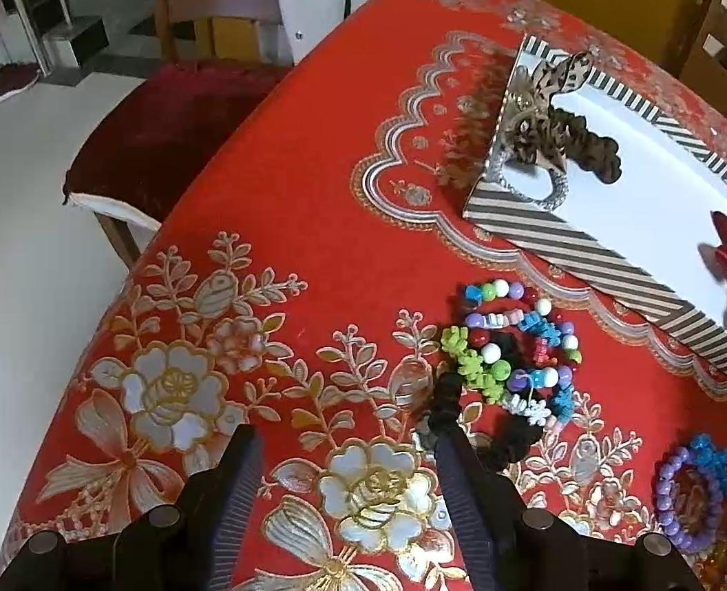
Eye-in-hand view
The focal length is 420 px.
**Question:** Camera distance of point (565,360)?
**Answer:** 20.2 cm from the camera.

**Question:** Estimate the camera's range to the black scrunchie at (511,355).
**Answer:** Somewhere near 19.3 cm.

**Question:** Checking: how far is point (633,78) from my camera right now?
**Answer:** The camera is 40.5 cm from point (633,78).

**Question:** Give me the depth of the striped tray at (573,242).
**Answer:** 21.1 cm, roughly.

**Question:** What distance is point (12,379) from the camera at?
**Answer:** Approximately 82.5 cm.

